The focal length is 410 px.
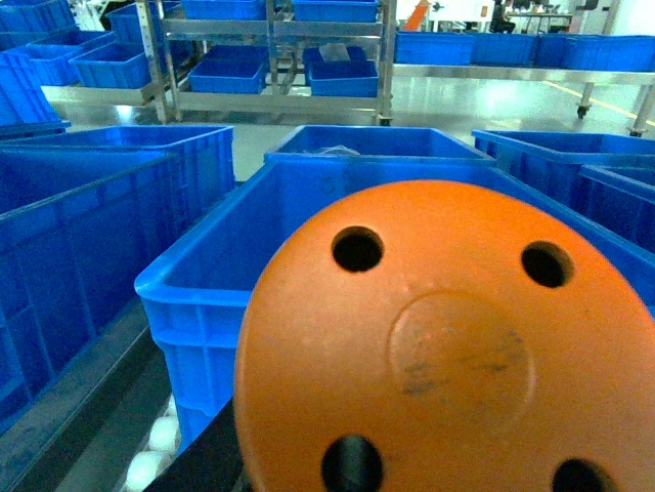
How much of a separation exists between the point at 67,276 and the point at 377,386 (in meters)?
0.418

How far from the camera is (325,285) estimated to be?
7.2cm

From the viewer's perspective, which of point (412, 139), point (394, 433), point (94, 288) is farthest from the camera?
point (412, 139)

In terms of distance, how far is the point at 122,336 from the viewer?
427 millimetres

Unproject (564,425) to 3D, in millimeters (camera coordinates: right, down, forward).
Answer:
(34, 25, 60)

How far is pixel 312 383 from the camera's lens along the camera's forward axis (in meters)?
0.065

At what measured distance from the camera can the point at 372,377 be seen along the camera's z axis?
64 mm

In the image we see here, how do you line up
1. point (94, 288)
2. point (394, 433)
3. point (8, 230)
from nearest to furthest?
point (394, 433) < point (8, 230) < point (94, 288)

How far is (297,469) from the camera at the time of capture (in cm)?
6.0

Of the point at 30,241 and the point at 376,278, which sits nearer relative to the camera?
the point at 376,278

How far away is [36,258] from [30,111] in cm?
83.6

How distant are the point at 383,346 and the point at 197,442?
0.131 ft

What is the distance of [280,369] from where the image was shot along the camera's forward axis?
6.6cm

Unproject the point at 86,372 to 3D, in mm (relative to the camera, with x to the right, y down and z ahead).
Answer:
(-231, 110, 379)

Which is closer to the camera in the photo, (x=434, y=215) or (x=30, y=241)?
(x=434, y=215)

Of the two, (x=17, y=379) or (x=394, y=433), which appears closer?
(x=394, y=433)

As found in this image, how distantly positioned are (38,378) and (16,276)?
0.091 metres

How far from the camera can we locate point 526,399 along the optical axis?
0.062 metres

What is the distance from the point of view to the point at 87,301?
0.420 metres

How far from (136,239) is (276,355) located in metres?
0.517

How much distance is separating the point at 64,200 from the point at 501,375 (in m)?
0.431

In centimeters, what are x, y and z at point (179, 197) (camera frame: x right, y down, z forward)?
(-27.6, -10.2, 72.7)

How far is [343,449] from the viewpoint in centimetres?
6.3
